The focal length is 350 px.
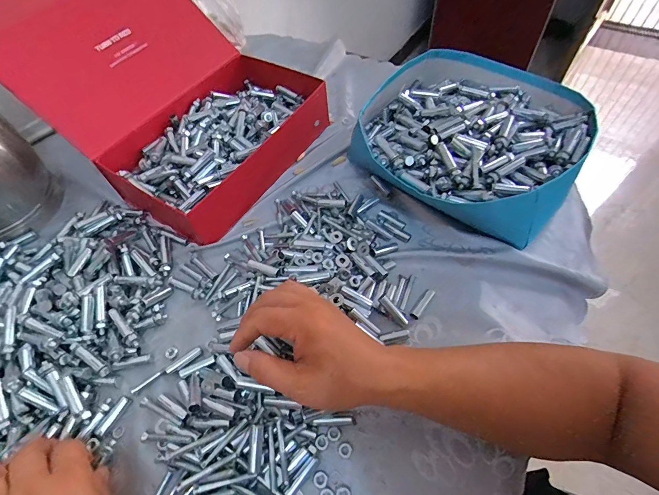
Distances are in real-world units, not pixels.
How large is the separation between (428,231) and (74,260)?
454 millimetres

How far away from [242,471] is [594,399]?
0.316 meters

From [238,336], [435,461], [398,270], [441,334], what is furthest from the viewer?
[398,270]

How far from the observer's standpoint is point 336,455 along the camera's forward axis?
332 mm

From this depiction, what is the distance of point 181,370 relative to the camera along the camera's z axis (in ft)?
1.244

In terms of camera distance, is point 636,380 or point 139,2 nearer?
point 636,380

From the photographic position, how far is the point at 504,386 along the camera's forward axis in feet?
0.990

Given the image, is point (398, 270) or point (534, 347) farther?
point (398, 270)

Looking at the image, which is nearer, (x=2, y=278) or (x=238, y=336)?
(x=238, y=336)

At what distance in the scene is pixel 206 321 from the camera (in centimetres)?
41.6

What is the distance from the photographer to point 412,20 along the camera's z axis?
1.842 metres

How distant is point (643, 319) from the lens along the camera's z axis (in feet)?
3.709

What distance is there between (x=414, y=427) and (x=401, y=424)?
0.49 inches

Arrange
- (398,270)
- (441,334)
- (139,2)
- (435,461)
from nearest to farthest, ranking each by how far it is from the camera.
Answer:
1. (435,461)
2. (441,334)
3. (398,270)
4. (139,2)

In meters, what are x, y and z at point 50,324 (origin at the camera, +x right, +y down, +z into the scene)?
(-0.307, 0.084, 0.387)

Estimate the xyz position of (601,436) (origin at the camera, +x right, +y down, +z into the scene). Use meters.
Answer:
(0.235, 0.163, 0.304)

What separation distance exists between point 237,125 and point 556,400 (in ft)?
1.630

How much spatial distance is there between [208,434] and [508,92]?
0.586 m

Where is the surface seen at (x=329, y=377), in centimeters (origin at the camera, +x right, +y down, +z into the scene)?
(0.0, 10.0, 27.2)

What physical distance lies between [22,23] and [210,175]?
1.036ft

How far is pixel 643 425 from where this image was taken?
0.974 ft

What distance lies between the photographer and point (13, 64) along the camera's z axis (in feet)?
1.438

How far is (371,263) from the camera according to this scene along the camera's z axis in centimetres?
42.2
